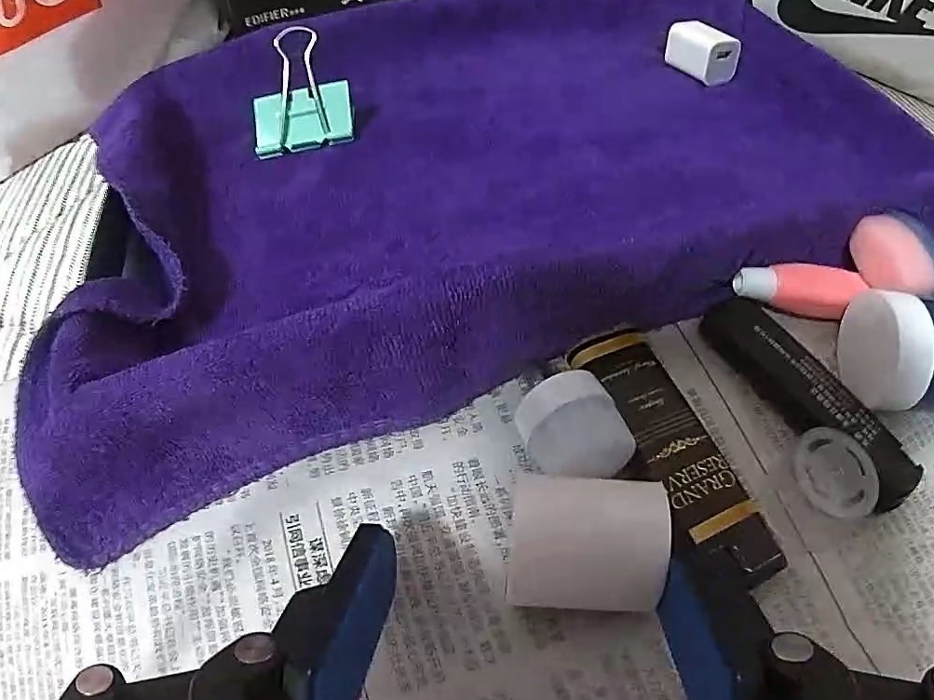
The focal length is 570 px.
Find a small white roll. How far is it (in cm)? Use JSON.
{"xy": [589, 545], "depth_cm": 10.5}
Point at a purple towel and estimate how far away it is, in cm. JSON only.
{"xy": [533, 188], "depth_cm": 19.4}
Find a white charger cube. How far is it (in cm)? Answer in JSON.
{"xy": [698, 49], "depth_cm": 23.8}
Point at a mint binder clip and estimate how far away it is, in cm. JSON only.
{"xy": [316, 116], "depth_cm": 20.3}
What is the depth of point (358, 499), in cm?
13.5
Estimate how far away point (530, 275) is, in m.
0.130
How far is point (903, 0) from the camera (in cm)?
24.0
